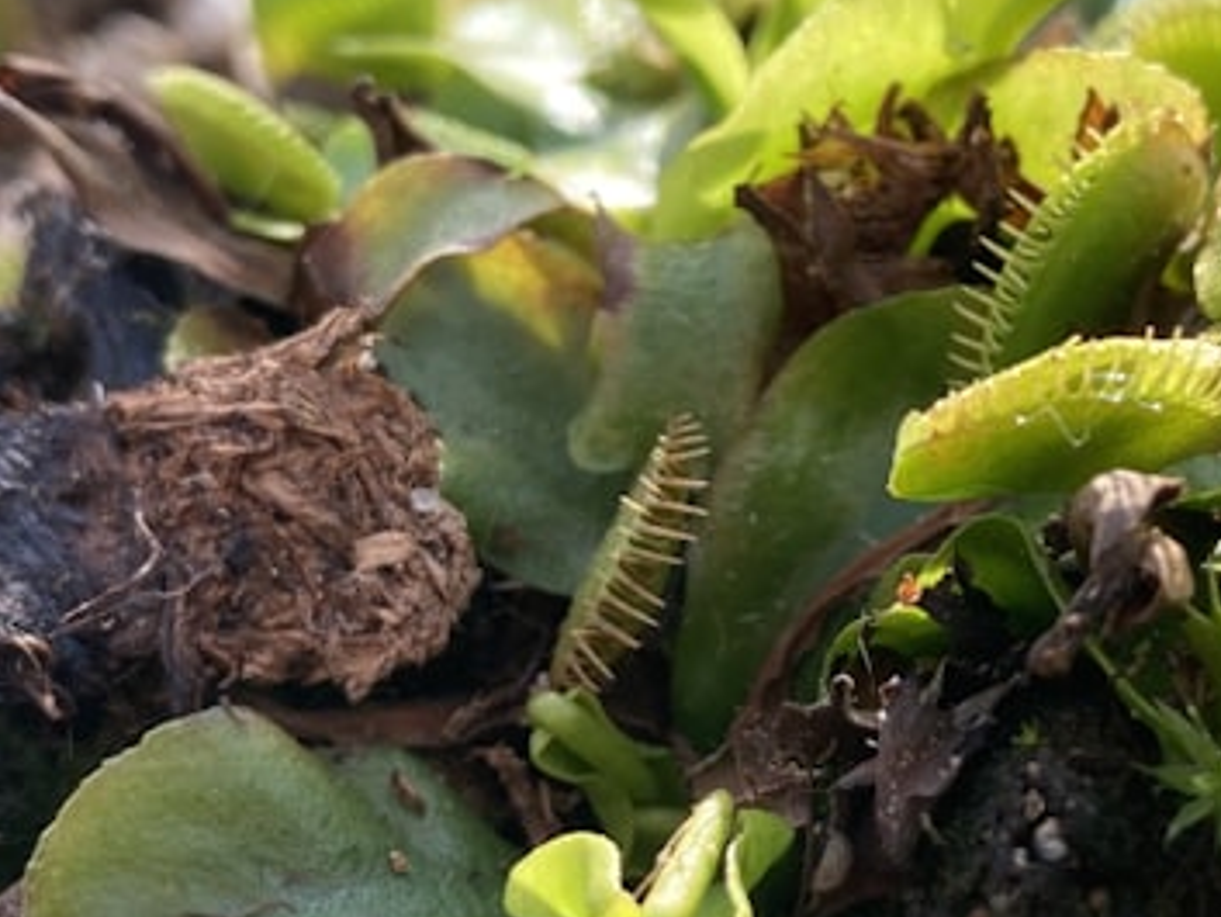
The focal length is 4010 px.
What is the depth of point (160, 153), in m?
0.196
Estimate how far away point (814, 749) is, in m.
0.165
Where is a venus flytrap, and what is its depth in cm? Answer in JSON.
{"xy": [662, 901], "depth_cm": 15.3}
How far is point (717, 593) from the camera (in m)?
0.174
